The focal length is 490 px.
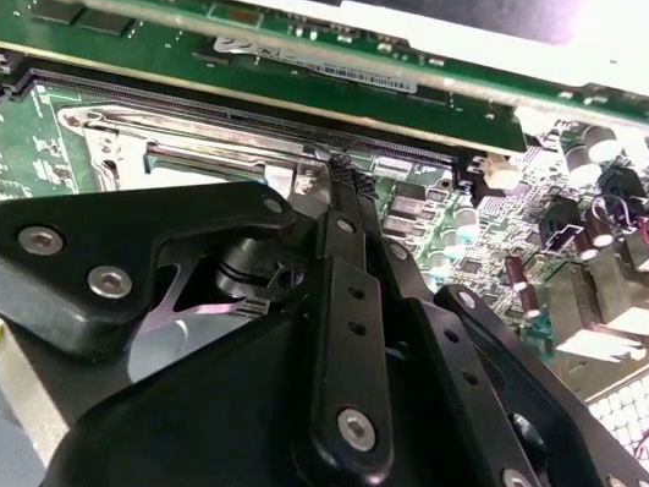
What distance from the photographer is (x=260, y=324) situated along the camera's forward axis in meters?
0.084

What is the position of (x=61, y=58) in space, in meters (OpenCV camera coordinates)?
(-0.056, -0.039, 0.098)

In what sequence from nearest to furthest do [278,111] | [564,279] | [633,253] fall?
[278,111] < [633,253] < [564,279]

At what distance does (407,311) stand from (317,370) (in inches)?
1.38

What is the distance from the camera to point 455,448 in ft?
0.237

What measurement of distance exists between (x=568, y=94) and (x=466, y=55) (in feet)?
0.041

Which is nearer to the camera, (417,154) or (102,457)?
(102,457)

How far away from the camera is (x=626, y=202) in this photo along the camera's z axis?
0.141 meters

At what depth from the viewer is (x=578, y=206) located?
163mm

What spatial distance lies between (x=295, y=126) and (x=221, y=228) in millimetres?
60

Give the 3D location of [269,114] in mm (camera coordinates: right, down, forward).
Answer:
(-16, -38, 143)

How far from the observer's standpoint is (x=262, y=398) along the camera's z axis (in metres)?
0.070

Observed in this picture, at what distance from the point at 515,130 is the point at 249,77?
0.061 m

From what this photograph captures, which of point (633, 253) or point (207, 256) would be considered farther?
point (633, 253)

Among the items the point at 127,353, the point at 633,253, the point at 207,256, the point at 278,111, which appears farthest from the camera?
the point at 633,253

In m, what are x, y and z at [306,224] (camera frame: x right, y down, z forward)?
(-0.005, -0.005, 0.120)

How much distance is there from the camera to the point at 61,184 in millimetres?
184

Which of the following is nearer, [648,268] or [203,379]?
[203,379]

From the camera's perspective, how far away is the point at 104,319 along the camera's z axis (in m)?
0.066

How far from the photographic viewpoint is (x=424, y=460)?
7.3cm

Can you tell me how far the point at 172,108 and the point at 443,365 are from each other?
109 millimetres

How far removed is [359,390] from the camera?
0.069m

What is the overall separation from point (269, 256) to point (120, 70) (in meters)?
0.051
